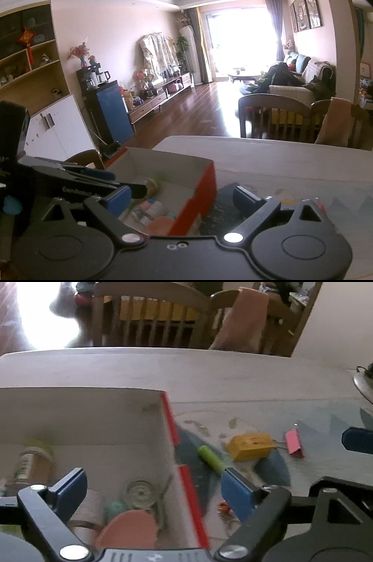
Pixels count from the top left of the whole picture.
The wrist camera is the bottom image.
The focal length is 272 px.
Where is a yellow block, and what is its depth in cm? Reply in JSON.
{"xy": [248, 446], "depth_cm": 39.9}
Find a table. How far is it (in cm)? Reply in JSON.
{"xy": [266, 376], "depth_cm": 61.5}
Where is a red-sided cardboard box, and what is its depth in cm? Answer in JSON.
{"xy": [133, 423], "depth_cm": 37.3}
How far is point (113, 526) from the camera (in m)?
0.266
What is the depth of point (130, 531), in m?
0.269
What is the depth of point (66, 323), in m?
2.194
